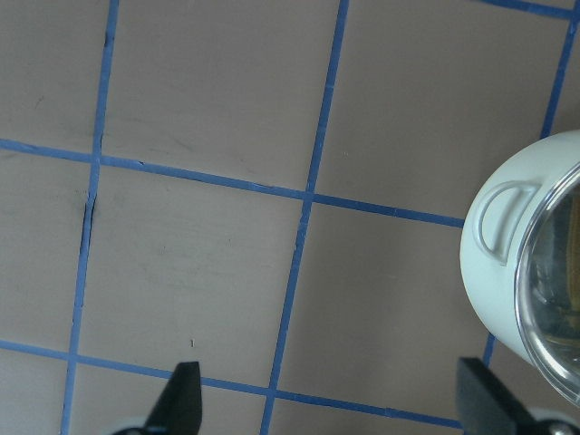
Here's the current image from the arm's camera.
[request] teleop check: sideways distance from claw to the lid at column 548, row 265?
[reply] 25.5 cm right
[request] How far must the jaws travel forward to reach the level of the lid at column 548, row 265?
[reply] 27.5 cm
